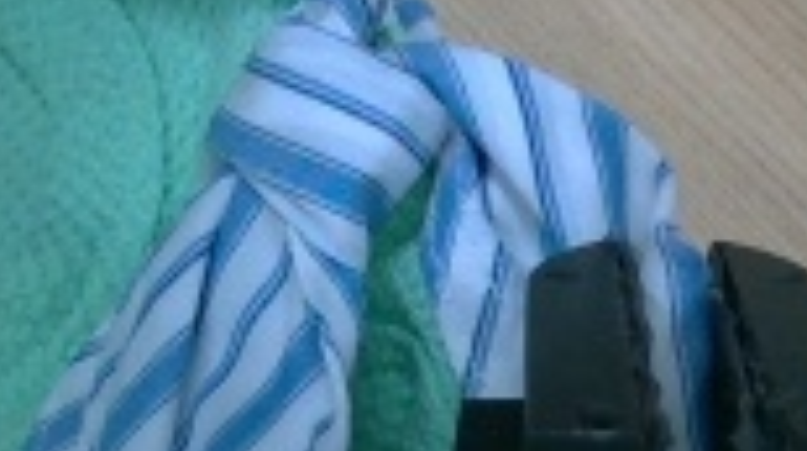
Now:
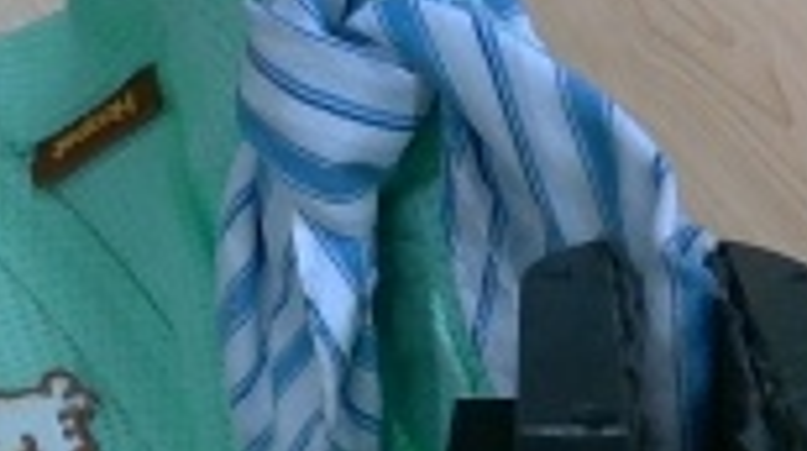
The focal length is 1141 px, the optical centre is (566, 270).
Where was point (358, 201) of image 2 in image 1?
moved
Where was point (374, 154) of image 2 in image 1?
moved
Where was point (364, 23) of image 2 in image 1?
moved
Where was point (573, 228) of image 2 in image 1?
moved
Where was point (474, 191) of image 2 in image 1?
moved
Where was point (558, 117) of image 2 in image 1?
moved
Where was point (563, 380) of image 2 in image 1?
on the gripper
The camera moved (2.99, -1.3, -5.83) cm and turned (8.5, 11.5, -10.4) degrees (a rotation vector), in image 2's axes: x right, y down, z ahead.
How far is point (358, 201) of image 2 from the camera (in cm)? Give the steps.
Match in image 1: it moved, so can't triangulate
Estimated depth ≈ 9.8 cm
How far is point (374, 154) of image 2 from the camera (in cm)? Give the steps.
Match in image 1: it moved, so can't triangulate
Estimated depth ≈ 9.7 cm
